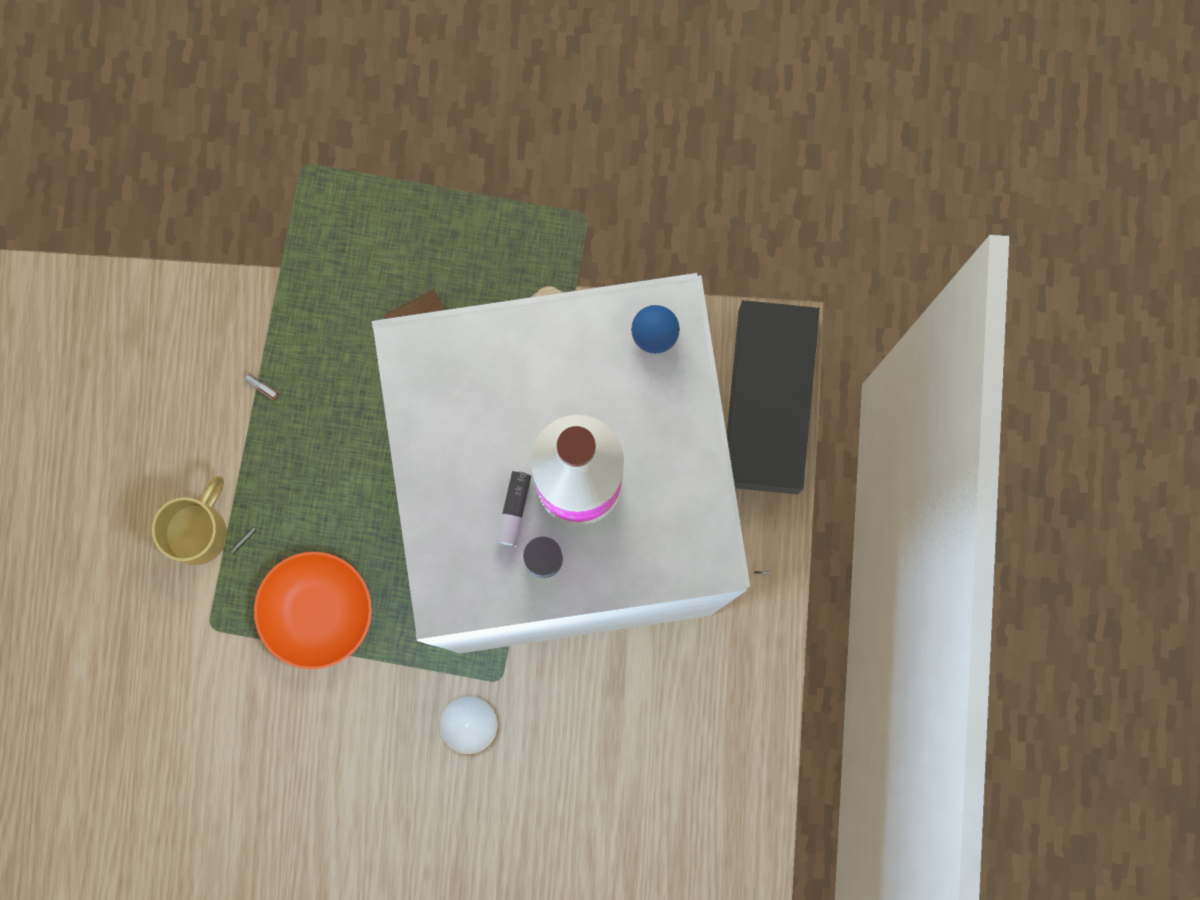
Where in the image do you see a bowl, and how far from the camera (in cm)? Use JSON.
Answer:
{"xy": [312, 610], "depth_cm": 258.3}

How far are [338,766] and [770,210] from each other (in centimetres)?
122.7

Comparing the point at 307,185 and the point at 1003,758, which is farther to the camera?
the point at 1003,758

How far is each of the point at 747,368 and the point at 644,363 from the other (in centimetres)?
57.8

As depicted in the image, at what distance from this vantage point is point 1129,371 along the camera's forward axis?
3343 millimetres

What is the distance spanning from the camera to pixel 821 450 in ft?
10.92

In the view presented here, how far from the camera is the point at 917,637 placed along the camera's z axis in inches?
101.70

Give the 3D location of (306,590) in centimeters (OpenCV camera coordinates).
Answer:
(-34.5, 16.5, 258.6)

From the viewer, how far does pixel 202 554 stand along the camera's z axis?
2516 mm

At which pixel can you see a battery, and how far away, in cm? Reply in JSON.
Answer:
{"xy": [261, 386], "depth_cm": 260.6}

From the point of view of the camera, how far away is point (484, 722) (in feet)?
8.25

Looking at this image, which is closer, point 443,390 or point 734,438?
point 443,390

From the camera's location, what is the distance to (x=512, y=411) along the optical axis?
6.500ft

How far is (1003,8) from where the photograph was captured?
3.41m

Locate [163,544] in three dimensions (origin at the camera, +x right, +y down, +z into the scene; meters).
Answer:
(-0.507, 0.110, 2.552)

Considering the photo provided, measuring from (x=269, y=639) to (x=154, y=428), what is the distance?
29.1cm

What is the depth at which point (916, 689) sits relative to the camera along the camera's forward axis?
8.412 ft

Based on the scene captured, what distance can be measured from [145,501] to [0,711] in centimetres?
29.6

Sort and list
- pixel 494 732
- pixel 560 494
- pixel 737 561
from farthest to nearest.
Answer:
pixel 494 732
pixel 737 561
pixel 560 494
